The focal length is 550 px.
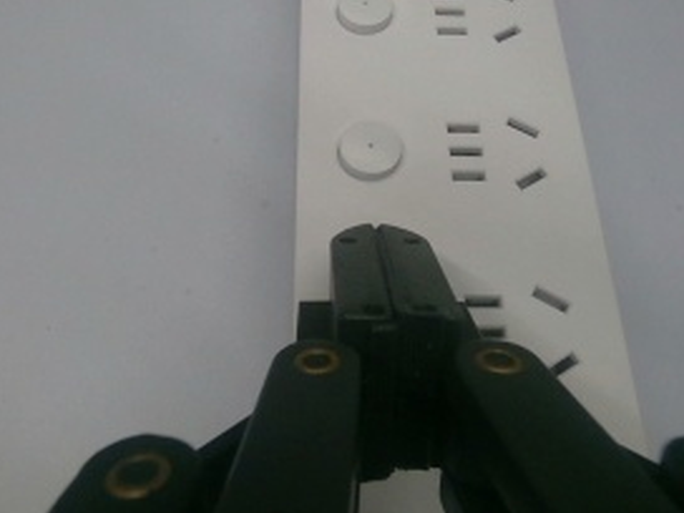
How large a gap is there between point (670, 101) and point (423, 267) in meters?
0.14

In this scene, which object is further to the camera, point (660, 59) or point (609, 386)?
point (660, 59)

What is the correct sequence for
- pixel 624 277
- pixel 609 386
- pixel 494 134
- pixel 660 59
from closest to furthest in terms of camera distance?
1. pixel 609 386
2. pixel 494 134
3. pixel 624 277
4. pixel 660 59

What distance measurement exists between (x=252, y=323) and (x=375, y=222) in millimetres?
45

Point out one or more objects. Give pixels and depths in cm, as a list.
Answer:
- strip (438, 99): 13.1 cm

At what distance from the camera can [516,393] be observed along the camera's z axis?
64 mm

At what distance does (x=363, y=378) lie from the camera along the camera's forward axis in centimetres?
7.3

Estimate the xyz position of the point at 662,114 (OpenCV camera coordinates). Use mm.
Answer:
(99, -44, 172)

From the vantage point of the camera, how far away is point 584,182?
125 mm

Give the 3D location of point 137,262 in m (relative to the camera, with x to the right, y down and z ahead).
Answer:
(-0.055, 0.002, 0.144)

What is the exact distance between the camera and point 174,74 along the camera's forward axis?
0.17 metres

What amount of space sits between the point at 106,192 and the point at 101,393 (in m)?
0.06

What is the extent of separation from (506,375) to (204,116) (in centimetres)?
12.6

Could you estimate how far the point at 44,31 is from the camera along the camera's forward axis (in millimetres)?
170

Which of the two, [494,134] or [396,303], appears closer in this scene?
[396,303]

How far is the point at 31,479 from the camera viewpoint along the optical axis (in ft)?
0.41

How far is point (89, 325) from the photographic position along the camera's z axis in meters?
0.14

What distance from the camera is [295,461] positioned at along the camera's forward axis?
54mm
